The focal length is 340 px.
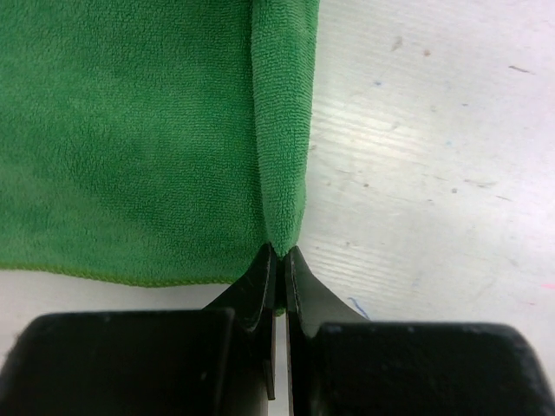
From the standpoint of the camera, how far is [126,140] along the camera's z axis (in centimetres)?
15.1

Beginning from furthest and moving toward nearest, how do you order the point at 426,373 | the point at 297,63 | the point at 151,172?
the point at 151,172, the point at 297,63, the point at 426,373

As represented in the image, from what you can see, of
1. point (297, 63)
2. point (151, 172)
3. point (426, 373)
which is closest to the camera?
point (426, 373)

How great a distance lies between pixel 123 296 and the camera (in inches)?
6.55

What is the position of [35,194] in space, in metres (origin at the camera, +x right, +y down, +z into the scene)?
(-0.112, -0.009, 0.152)

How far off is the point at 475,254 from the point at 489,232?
1.3cm

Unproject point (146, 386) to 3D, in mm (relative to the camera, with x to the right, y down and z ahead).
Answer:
(-12, 15, 30)

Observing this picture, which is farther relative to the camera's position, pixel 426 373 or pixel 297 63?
pixel 297 63

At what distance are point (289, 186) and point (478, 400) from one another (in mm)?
111

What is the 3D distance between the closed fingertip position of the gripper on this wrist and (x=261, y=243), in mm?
14

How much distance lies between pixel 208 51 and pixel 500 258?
179mm

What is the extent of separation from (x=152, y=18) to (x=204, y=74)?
0.031 meters

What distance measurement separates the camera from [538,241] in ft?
0.592

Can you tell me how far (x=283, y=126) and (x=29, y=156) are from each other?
0.371 feet

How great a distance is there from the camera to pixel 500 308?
184mm

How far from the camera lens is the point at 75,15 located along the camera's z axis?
0.466 ft

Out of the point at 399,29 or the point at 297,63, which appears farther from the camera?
the point at 399,29

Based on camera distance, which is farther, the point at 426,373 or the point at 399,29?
the point at 399,29

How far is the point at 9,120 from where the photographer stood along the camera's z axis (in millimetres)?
146

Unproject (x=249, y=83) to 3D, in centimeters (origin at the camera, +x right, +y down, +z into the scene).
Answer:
(-1.6, -5.8, 15.2)

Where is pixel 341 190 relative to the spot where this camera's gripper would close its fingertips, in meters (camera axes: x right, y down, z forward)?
(0.029, -0.029, 0.018)

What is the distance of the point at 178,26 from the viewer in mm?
146

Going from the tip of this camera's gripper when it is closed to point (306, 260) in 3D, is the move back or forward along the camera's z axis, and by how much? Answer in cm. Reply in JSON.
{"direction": "forward", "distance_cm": 2.2}

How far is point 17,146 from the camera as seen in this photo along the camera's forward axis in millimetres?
148

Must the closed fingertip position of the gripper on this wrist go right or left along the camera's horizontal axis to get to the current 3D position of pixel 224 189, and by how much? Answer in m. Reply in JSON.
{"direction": "left", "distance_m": 0.026}

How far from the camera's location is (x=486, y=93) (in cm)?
16.7

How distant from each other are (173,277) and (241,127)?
0.078 m
